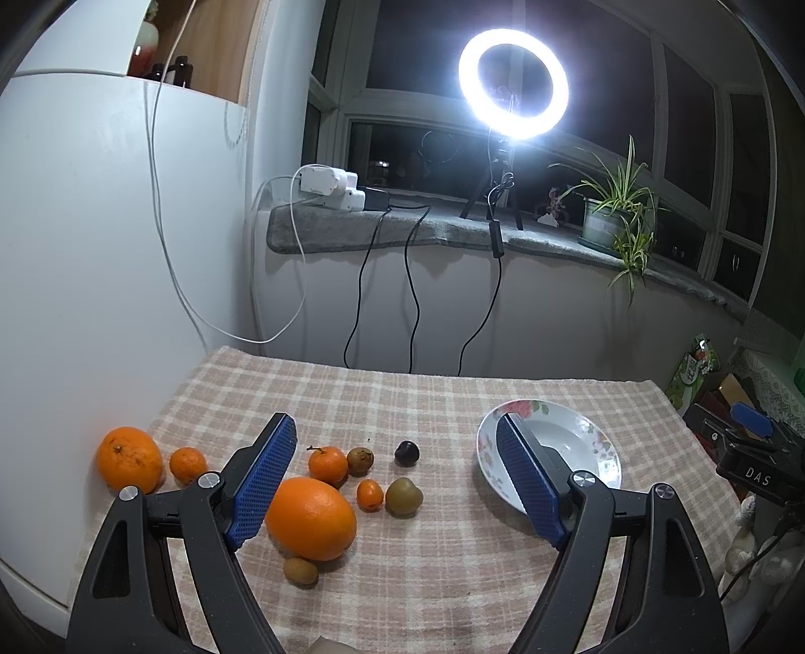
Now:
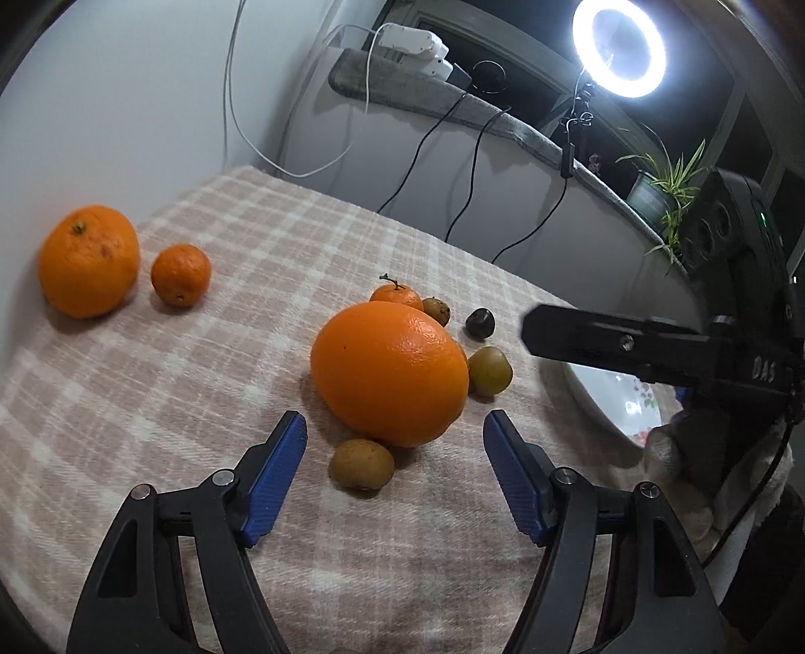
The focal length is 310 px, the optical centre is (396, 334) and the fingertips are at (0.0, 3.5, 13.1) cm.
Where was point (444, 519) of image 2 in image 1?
[359, 602]
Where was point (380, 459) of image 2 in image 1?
[303, 568]
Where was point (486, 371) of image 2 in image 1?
[400, 497]
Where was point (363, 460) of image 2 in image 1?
[293, 569]
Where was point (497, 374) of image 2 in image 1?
[409, 498]
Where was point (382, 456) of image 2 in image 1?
[304, 567]
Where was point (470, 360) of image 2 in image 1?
[387, 491]
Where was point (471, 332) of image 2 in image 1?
[400, 461]
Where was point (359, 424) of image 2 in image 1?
[290, 550]
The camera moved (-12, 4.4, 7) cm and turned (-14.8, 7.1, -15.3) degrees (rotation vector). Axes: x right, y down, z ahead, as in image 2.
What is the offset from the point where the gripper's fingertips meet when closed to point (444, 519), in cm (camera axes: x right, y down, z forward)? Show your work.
In image 1: (359, 602)
Lens distortion: too large to triangulate
Depth by eye ≈ 13.2 cm
Right of the camera ≈ 2.4 cm
Down from the camera ≈ 9.2 cm
From the fingertips = (right, down, depth) − fingertips = (2.4, 9.2, 13.2) − (0.0, 3.5, 13.1) = (2.4, 5.7, 0.1) cm
Between the fingers? no
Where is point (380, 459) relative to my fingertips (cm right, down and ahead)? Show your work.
In image 1: (303, 568)
Lens distortion: too large to triangulate
Depth by eye ≈ 12.3 cm
Right of the camera ≈ -0.7 cm
Down from the camera ≈ 5.3 cm
From the fingertips = (right, down, depth) − fingertips = (-0.7, 5.3, 12.3) − (0.0, 3.5, 13.1) = (-0.7, 1.8, -0.8) cm
Between the fingers? maybe
